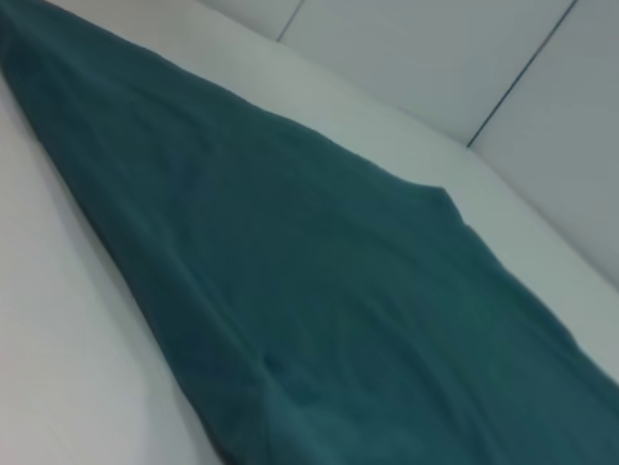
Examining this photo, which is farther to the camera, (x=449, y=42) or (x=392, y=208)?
(x=449, y=42)

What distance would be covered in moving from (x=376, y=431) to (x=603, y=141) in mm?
909

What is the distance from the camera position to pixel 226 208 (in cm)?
54.6

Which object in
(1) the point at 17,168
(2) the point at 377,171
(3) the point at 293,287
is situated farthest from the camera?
(2) the point at 377,171

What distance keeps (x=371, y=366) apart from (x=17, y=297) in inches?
8.03

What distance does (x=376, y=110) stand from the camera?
1.175 m

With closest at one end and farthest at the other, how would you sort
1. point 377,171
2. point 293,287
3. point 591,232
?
point 293,287 → point 377,171 → point 591,232

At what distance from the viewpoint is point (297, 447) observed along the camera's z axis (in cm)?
33.9

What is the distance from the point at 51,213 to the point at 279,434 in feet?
0.515

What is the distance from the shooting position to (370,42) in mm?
1208

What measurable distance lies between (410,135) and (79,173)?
0.753 meters

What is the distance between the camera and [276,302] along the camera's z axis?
1.566 ft

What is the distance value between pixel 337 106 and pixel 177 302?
66.0cm

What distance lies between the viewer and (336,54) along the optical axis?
3.922 feet

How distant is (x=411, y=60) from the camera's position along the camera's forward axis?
1254 mm

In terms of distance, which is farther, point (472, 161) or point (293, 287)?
point (472, 161)

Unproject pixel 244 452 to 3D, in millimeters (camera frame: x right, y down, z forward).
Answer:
(-25, 83, 337)

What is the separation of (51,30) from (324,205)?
0.224m

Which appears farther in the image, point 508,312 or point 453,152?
point 453,152

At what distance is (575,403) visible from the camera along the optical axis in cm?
63.7

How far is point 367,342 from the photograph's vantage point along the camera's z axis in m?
0.504

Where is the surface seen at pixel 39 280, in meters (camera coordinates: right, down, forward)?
(-0.108, 0.019, 0.363)

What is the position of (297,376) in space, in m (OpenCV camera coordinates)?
(-0.006, 0.067, 0.417)
